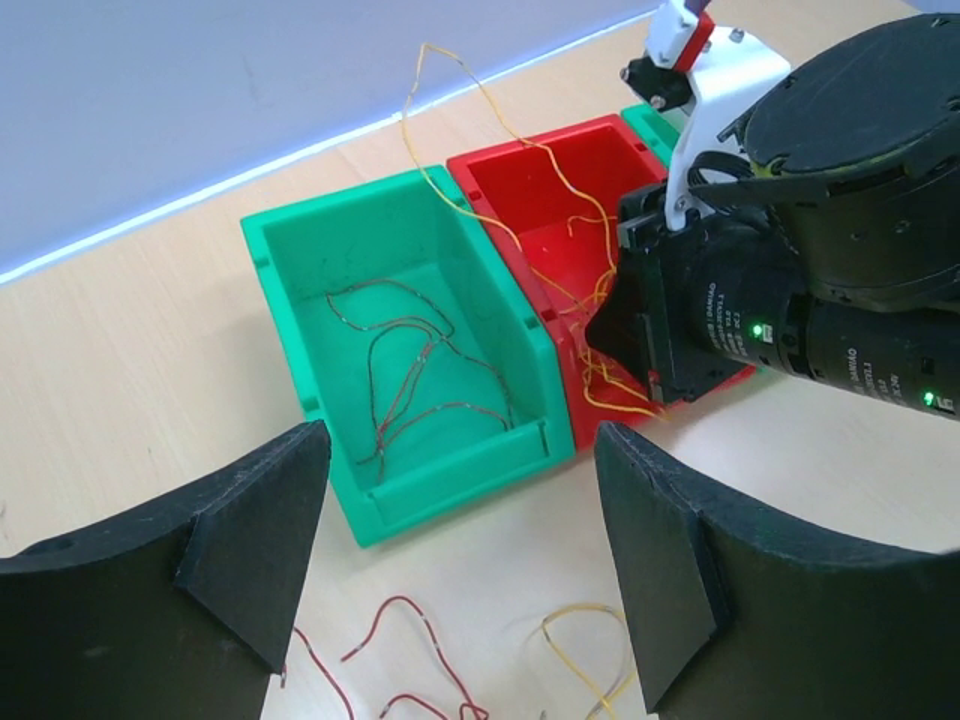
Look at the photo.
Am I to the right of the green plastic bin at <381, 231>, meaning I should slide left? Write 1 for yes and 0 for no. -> 1
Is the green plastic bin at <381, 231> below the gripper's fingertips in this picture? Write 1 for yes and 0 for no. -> 0.
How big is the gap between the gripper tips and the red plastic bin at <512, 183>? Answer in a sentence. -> Measured at the fingertips, my distance to the red plastic bin at <512, 183> is 254 mm.
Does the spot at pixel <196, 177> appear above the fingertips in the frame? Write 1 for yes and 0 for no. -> 1.
